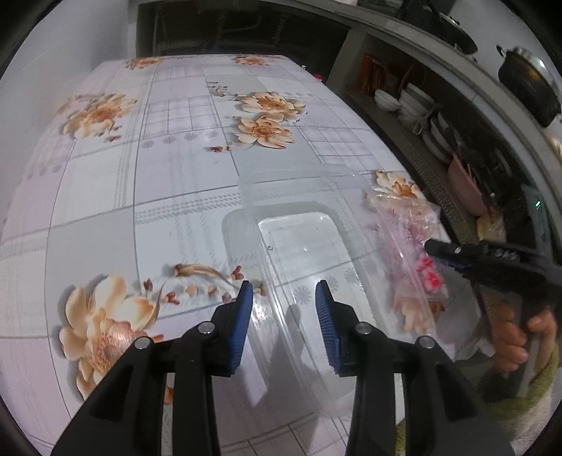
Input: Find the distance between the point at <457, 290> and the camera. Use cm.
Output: That's 19.9 cm.
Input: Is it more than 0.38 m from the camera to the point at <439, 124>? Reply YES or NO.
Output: YES.
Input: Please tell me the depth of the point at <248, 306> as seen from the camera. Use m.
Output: Looks like 0.102 m.
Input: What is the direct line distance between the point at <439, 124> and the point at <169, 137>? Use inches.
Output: 34.5 in
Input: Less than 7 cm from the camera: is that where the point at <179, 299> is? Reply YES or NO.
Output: NO.
